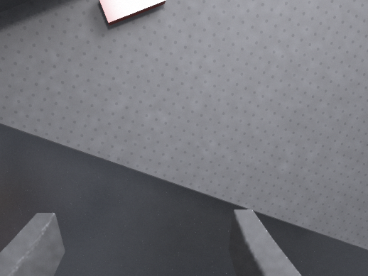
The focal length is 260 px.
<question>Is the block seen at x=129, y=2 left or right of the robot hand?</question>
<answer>left</answer>
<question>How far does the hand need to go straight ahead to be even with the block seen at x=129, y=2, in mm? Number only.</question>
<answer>225</answer>
